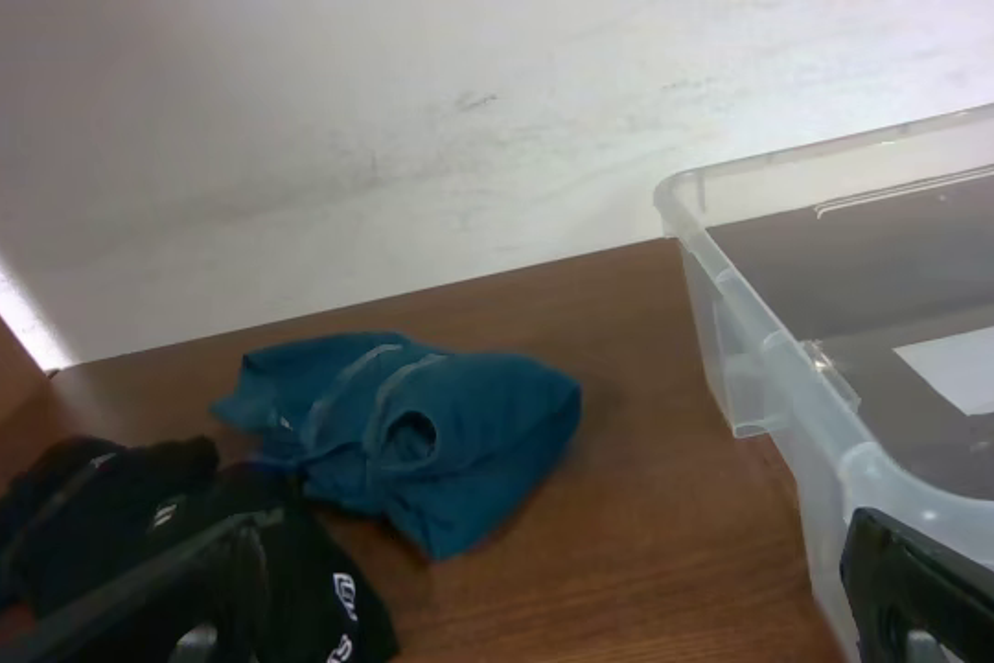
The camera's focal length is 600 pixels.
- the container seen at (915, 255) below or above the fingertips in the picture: above
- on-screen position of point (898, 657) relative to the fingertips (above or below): below
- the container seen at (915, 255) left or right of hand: right
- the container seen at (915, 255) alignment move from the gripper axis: right by 0.229 m and down by 0.051 m
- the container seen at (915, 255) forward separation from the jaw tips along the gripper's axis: 0.296 m
